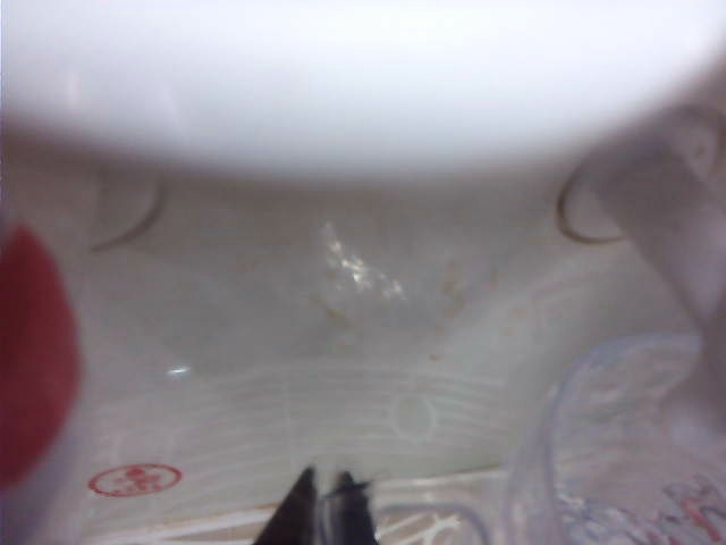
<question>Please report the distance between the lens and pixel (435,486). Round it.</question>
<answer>6 inches</answer>
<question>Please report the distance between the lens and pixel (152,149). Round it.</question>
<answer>3 inches</answer>
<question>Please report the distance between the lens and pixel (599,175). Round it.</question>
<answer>4 inches</answer>
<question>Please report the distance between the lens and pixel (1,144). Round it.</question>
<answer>3 inches</answer>
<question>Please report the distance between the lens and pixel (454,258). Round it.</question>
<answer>4 inches</answer>
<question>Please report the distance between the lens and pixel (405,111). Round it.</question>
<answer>3 inches</answer>
